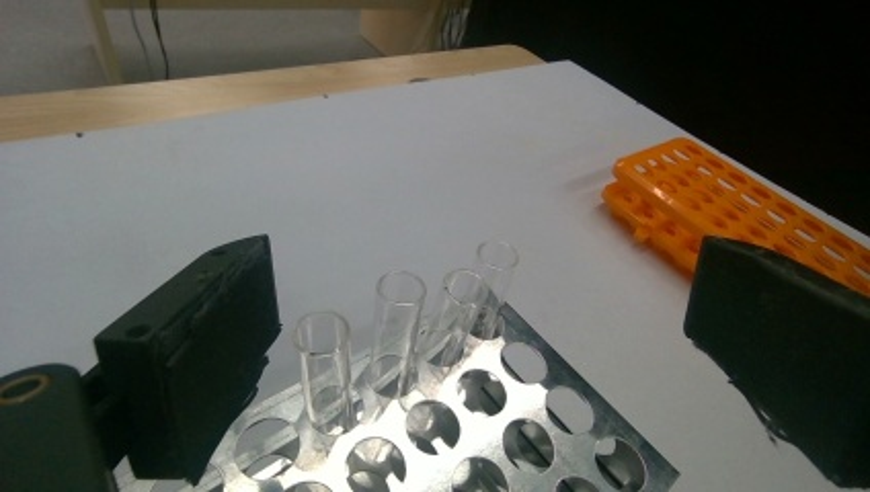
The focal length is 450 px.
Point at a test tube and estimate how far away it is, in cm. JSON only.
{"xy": [403, 314], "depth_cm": 13.8}
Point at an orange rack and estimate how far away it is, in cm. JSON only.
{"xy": [684, 197], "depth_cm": 34.7}
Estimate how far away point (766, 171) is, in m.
0.989
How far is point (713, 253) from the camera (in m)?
0.086
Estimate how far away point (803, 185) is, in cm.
93.7
